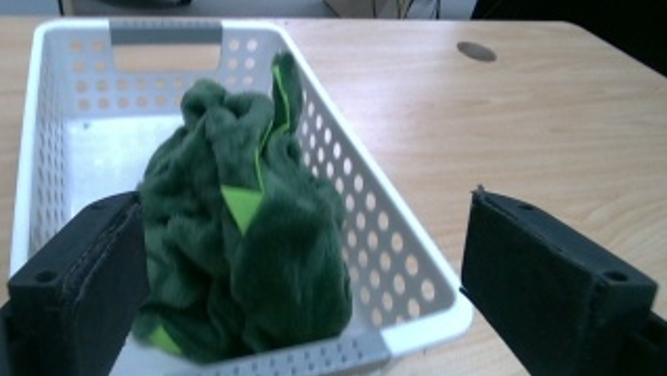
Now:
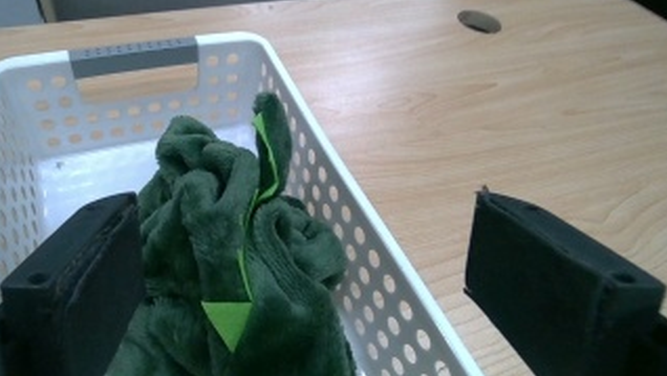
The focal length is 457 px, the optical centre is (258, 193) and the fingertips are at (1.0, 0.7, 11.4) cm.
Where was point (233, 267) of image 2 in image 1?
[250, 165]
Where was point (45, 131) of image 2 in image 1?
[78, 92]
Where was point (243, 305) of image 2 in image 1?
[256, 194]
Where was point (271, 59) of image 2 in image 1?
[287, 45]
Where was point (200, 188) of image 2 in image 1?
[223, 112]
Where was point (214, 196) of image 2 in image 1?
[236, 119]
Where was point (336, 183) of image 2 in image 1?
[340, 140]
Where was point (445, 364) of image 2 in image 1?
[430, 281]
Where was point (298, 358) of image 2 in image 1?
[301, 246]
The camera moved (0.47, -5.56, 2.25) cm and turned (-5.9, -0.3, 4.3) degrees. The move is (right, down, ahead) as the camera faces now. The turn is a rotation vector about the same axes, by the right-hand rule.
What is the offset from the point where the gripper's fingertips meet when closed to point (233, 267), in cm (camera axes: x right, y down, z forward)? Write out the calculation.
Same point in image 1: (250, 165)
Lens distortion: small
With the camera's turn undone = (250, 165) rotated by (5.9, 0.3, -4.3) degrees = (248, 118)
Disparity in y = 118 − 267 = -149 px
Pixels from centre = 118 − 193 = -75 px
Depth = (focal length × move down − pixels from centre × move ahead) / disparity = (457 × (-5.56) − (-75) × 2.25) / (-149) = (-2540.92 − (-168.75)) / (-149) = -2372.17 / (-149) = 15.9 cm
Right of the camera = (x − centre x) × depth / focal length = (233 − 258) × 15.9 / 457 = -0.9 cm
Down from the camera = (y − centre y) × depth / focal length = (267 − 193) × 15.9 / 457 = 2.6 cm
Offset = (right, down, depth) − fingertips = (-0.9, 2.6, 15.9) − (1.0, 0.7, 11.4) = (-1.9, 1.9, 4.5) cm
Would closing now pinch that exact spot? no
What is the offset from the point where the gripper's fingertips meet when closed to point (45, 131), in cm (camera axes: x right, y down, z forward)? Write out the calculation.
Same point in image 1: (78, 92)
Lens distortion: small
With the camera's turn undone = (78, 92) rotated by (5.9, 0.3, -4.3) degrees = (67, 56)
Disparity in y = 56 − 131 = -75 px
Pixels from centre = 56 − 193 = -137 px
Depth = (focal length × move down − pixels from centre × move ahead) / disparity = (457 × (-5.56) − (-137) × 2.25) / (-75) = (-2540.92 − (-308.25)) / (-75) = -2232.67 / (-75) = 29.8 cm
Right of the camera ≈ -14.0 cm
Down from the camera ≈ -4.1 cm
Offset = (right, down, depth) − fingertips = (-14.0, -4.1, 29.8) − (1.0, 0.7, 11.4) = (-15.0, -4.8, 18.4) cm
Would closing now pinch that exact spot? no
